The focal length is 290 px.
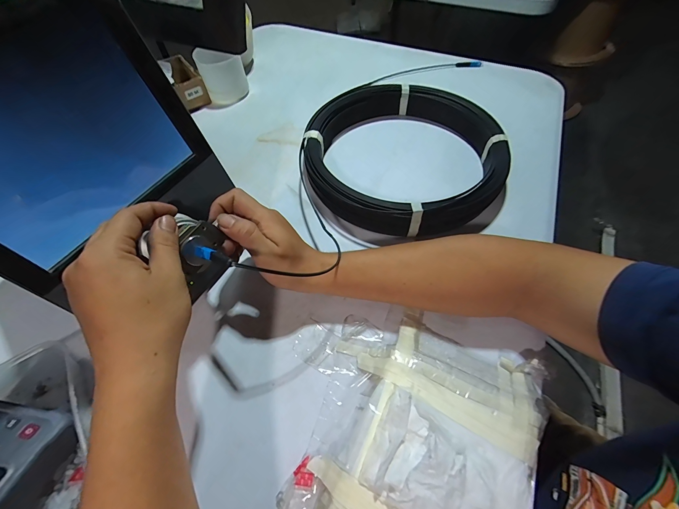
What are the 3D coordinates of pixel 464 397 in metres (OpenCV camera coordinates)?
(0.114, 0.130, 0.265)

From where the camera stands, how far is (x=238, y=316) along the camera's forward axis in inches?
13.63

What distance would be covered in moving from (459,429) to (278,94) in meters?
0.617

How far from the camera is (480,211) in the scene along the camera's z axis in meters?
0.395

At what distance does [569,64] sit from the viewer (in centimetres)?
145.3

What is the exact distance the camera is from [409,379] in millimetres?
273

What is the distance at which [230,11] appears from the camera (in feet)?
0.926

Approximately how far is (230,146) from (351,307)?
1.160 feet

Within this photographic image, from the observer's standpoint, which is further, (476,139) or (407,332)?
(476,139)

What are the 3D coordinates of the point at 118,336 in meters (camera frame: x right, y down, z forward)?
(-0.143, 0.053, 0.189)

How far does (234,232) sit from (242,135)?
0.316m

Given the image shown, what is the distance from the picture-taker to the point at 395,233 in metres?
0.392

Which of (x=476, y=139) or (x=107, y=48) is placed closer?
(x=107, y=48)

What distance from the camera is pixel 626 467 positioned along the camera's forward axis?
23.9 centimetres

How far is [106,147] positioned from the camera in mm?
258

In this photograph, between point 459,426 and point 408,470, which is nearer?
point 408,470

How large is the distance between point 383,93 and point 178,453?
55.5cm

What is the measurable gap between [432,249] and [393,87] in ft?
1.130

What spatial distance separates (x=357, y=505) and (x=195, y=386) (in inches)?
7.51

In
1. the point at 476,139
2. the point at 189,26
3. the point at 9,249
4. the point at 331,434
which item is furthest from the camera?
the point at 476,139

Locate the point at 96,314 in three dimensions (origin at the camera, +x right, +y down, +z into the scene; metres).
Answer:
(-0.160, 0.040, 0.193)

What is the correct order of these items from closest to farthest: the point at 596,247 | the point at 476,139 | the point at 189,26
the point at 189,26
the point at 476,139
the point at 596,247

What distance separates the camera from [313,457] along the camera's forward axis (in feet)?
0.875
